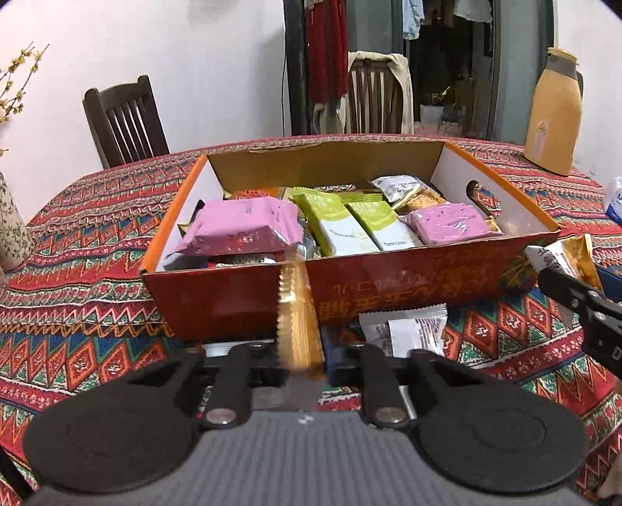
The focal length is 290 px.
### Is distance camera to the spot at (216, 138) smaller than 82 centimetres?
No

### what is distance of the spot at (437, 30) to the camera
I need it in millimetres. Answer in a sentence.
The spot at (437, 30) has a depth from the camera of 2424 millimetres.

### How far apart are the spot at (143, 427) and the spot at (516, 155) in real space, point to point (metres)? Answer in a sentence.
The spot at (143, 427) and the spot at (516, 155) are 0.815 metres apart.

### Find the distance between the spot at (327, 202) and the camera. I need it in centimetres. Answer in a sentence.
The z-distance from the camera to the spot at (327, 202) is 29.1 centimetres.

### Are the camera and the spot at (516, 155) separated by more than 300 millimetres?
Yes

